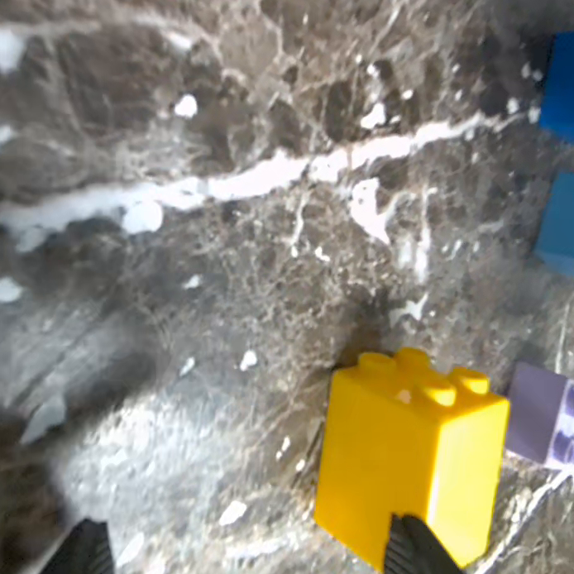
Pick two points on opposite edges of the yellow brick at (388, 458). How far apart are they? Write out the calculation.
Physical size ≈ 4.3 cm
Edges: (322, 449), (498, 474)
Size in pixels = √((498 - 322)² + (474 - 449)²) = 178 px
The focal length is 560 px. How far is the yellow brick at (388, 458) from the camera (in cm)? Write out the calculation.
Depth = focal length × physical size / size in pixels = 560 × 4.3 / 178 = 13.5 cm
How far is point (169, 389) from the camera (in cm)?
11.0
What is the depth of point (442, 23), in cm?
15.3
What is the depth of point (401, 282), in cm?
15.8
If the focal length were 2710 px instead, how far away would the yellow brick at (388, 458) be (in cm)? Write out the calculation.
Depth = focal length × physical size / size in pixels = 2710 × 4.3 / 178 = 65.5 cm
